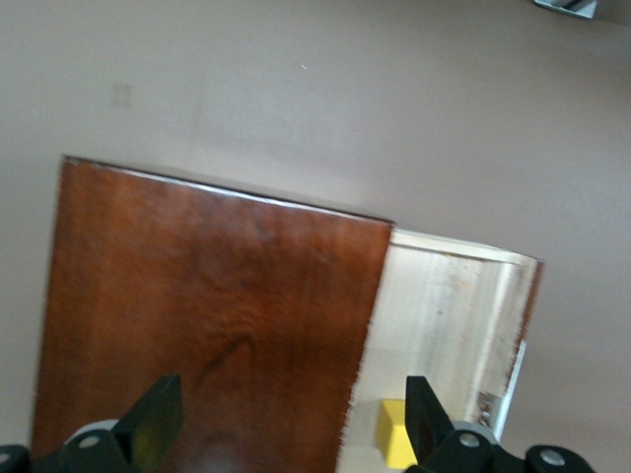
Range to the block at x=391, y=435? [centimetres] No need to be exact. About 38 centimetres
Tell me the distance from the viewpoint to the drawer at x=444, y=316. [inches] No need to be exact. About 16 inches
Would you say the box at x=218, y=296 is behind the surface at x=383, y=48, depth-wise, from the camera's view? No
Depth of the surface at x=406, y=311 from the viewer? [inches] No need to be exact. About 16 inches
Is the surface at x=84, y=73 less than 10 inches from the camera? No
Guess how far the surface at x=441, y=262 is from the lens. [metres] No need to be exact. About 0.41 metres
